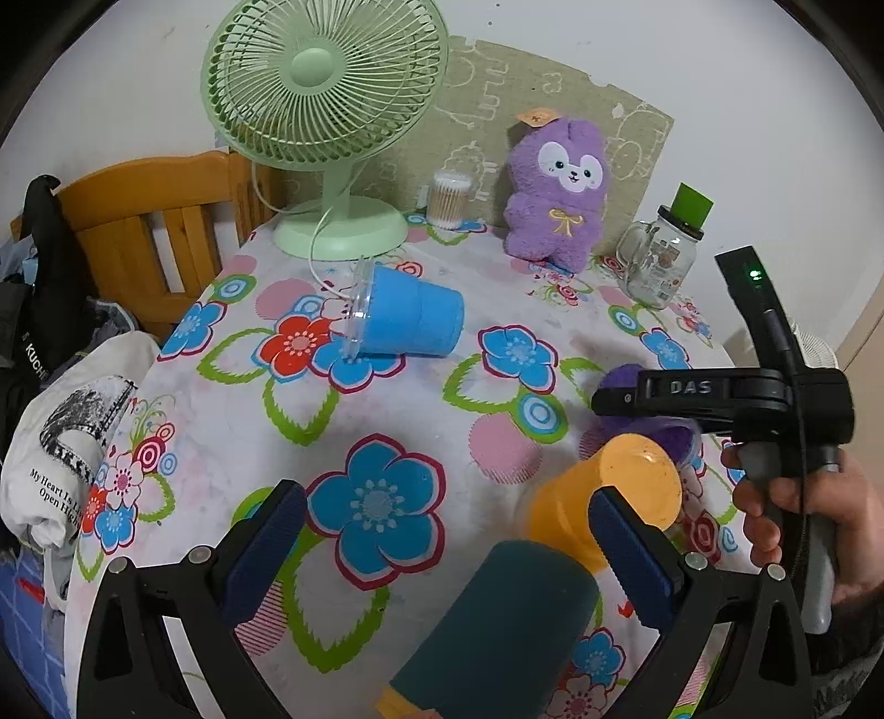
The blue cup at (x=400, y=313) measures 8.0 centimetres across.
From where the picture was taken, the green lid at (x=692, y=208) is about 30.3 centimetres away.
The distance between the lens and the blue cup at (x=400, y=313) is 22.3 centimetres.
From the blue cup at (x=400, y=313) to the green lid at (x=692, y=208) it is 39.4 centimetres.
